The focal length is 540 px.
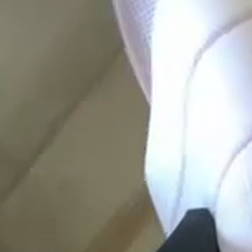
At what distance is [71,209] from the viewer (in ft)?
0.923

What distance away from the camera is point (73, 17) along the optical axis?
289 millimetres

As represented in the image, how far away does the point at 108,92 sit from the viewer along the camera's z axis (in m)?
0.278

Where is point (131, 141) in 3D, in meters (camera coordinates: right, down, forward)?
(0.003, 0.008, 0.272)

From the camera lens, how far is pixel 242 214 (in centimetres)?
8.7

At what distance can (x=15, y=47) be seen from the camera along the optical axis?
0.986ft

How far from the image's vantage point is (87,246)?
0.909 feet

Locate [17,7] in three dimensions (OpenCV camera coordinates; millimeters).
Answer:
(-59, -65, 302)

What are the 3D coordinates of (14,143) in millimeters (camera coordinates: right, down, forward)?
(-60, 10, 297)

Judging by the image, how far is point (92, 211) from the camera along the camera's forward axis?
0.910 ft

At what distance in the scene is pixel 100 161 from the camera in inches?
10.93

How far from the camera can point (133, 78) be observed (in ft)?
0.898
